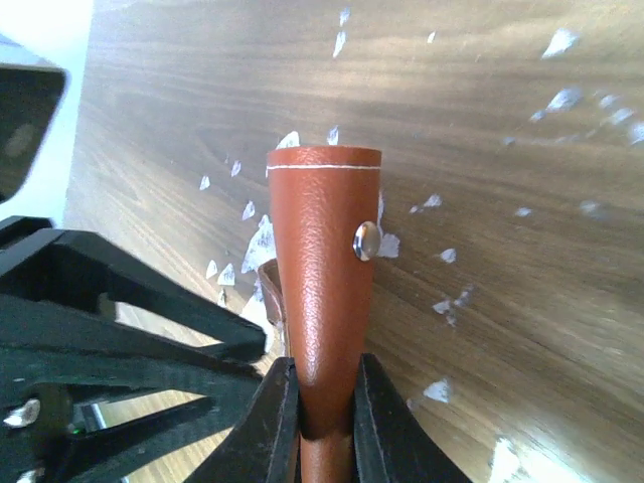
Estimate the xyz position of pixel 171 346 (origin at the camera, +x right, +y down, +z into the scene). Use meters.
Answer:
(-0.043, 0.030, 0.112)

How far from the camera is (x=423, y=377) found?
0.125 m

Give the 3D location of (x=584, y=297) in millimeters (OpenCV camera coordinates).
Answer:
(63, 13, 95)

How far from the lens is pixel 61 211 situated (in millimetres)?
508

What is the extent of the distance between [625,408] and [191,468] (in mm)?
225

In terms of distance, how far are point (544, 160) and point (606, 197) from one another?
0.017 metres

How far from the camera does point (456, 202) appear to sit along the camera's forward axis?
12.0 centimetres

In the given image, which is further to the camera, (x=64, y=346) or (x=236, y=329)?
(x=236, y=329)

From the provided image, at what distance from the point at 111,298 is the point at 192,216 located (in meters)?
0.112

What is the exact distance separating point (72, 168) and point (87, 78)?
10.6cm

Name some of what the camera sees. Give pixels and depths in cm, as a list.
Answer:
- card holder (324, 262): 6.6 cm
- table (483, 121): 11.5 cm

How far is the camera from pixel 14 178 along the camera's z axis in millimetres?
111

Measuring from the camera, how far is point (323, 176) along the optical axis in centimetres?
6.4

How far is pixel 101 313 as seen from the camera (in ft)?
0.454

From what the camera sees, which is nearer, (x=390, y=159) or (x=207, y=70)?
(x=390, y=159)

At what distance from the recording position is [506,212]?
0.109 metres

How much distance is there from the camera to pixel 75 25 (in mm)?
468

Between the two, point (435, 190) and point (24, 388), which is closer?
point (24, 388)
